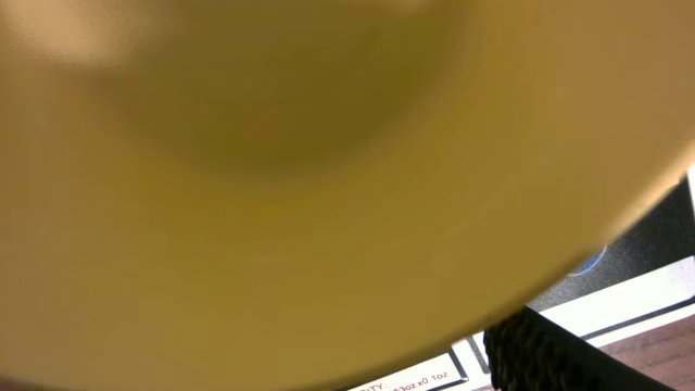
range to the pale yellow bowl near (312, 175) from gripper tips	4.9 centimetres.
